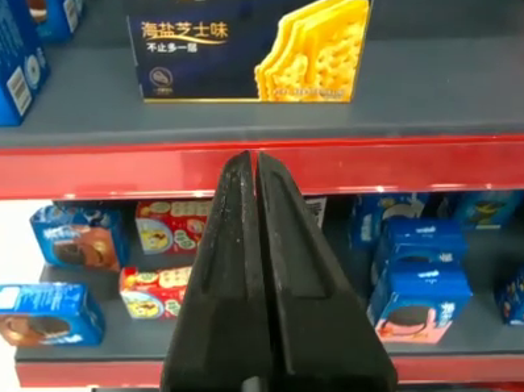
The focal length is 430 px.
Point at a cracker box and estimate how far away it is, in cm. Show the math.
Position in the image: (248, 16)
Edges: (129, 25), (366, 25)
Apparent size = 366 - 129 = 237 px
Real size ~ 11.9 cm
Depth = focal length * real size / apparent size = 430 * 11.9 / 237 = 21.6 cm
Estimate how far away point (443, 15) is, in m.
0.389
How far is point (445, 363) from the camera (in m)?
0.602
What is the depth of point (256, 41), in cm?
22.0
